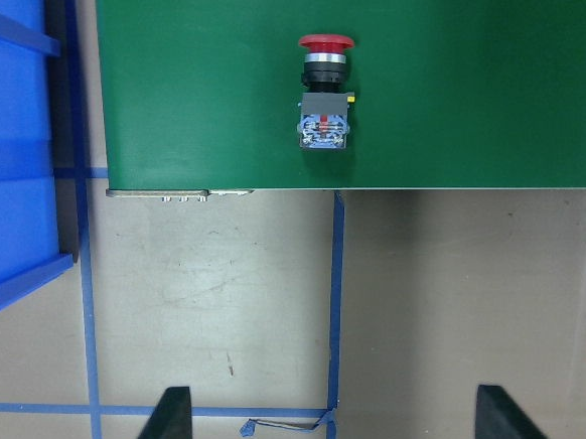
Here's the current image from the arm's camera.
Could you figure out which of the surface at (277,46) and the surface at (279,235) is farther away?
A) the surface at (279,235) B) the surface at (277,46)
A

How far do you reckon the surface at (22,315) is from the surface at (279,235)?
A) 17.7 in B) 29.9 in C) 50.6 in D) 10.5 in
D

Tell me the distance between the camera and the surface at (493,190).
A) 17.0 in B) 25.9 in
A

Depth estimate for the surface at (497,135), please.
A) 14.0 in B) 21.1 in C) 6.2 in D) 9.3 in
A

How far from the camera would you say the surface at (79,403) is?
A) 18.7 in B) 38.3 in
A

Depth to the surface at (22,315), please.
A) 31.5 in B) 18.2 in
B

